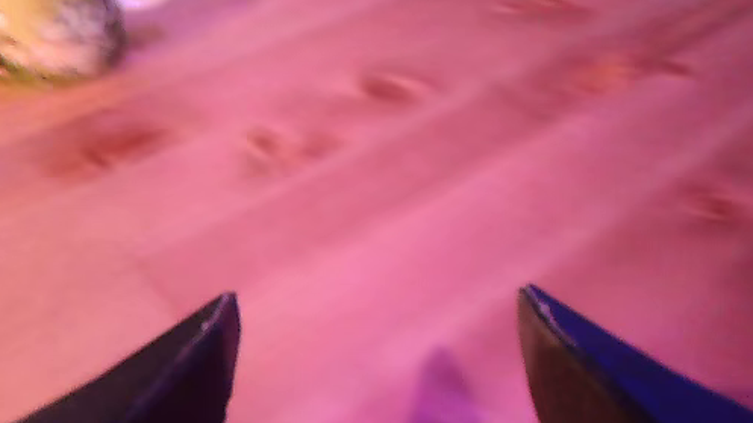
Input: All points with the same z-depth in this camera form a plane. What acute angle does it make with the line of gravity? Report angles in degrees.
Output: 45 degrees
